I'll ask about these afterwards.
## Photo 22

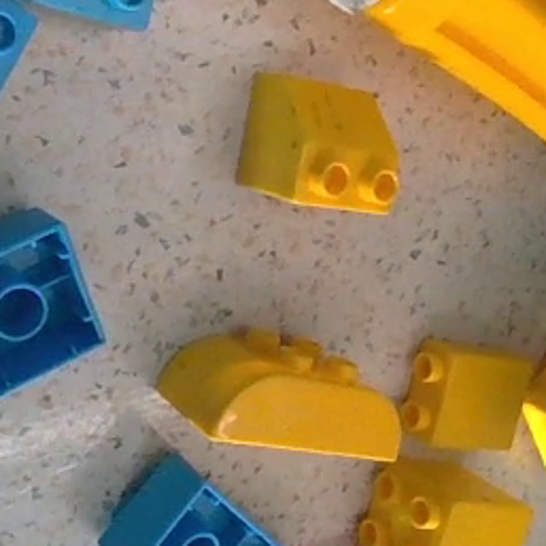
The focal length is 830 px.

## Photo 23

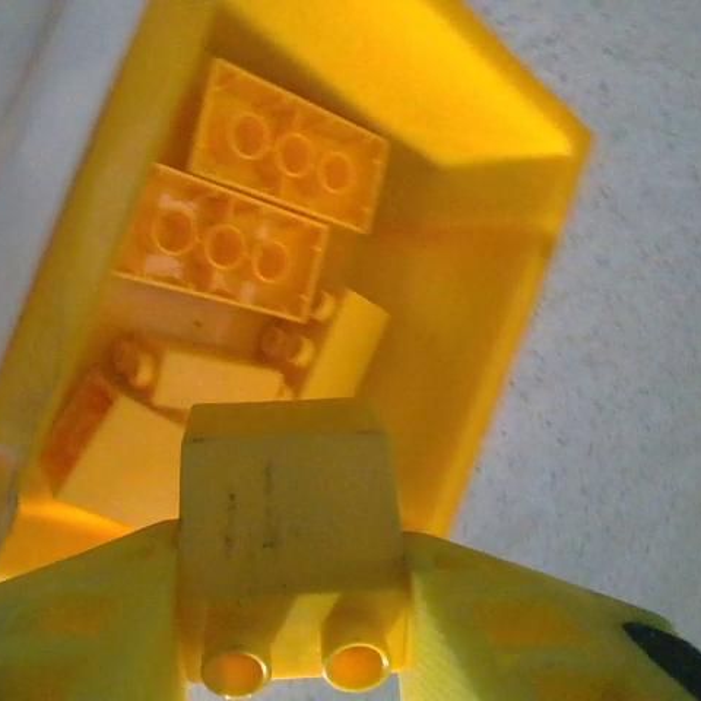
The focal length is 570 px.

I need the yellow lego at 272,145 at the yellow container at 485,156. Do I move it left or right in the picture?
right

